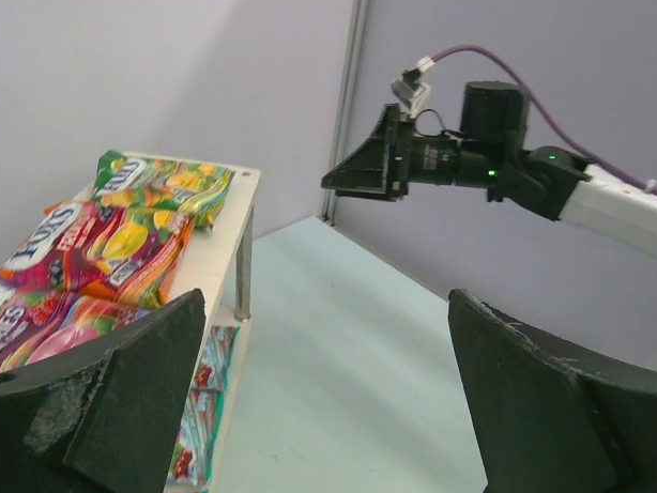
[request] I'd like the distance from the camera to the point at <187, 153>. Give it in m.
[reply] roughly 0.792 m
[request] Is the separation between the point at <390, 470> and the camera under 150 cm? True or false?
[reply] true
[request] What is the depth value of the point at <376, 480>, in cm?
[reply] roughly 61.0 cm
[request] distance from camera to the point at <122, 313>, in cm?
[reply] roughly 32.0 cm
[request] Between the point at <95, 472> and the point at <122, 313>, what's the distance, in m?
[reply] roughly 0.266 m
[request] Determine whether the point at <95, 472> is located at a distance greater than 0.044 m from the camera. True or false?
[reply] true
